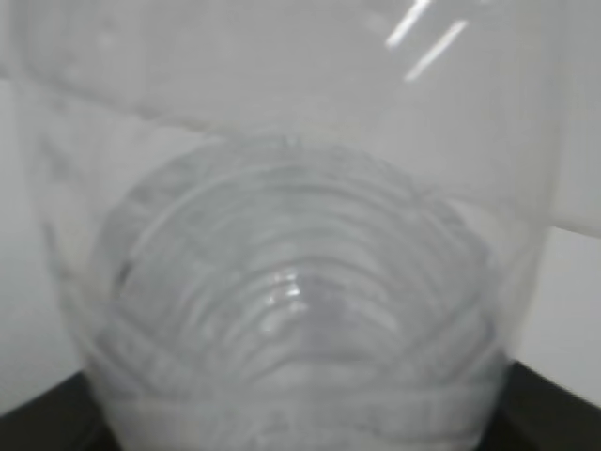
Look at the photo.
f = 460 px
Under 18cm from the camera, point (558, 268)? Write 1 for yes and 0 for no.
0
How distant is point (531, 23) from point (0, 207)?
44.1cm
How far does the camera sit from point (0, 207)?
35.9cm
